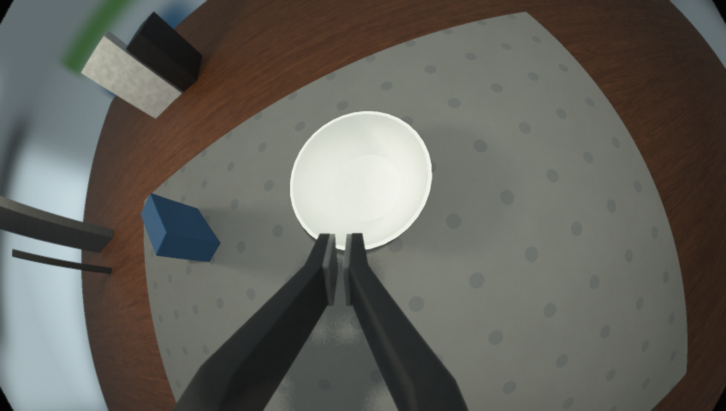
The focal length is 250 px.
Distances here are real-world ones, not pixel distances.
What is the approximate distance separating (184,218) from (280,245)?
13.2 cm

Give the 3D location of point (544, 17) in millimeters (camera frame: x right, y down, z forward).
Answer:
(1117, -1154, 949)

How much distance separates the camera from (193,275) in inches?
11.14

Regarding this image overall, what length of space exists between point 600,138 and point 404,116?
23.0cm

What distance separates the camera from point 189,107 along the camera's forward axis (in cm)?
158.1

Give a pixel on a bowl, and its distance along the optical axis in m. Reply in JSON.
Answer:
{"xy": [361, 178], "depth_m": 0.243}

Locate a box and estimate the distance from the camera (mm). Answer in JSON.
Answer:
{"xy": [178, 230], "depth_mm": 223}

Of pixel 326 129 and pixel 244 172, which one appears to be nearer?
pixel 326 129

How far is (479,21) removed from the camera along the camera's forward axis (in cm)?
25.8

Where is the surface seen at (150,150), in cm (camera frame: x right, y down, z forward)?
(-190.9, -49.5, 165.8)

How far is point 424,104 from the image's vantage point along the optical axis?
0.249 meters

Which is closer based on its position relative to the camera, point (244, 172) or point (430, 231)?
point (430, 231)

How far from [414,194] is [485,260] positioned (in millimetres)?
86

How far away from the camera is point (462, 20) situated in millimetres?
1083

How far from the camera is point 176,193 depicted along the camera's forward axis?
1.092 ft

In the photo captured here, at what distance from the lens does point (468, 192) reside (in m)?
0.215

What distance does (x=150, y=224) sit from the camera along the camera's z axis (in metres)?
0.215

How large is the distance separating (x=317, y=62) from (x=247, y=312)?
54.71 inches

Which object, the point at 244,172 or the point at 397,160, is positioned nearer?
the point at 397,160
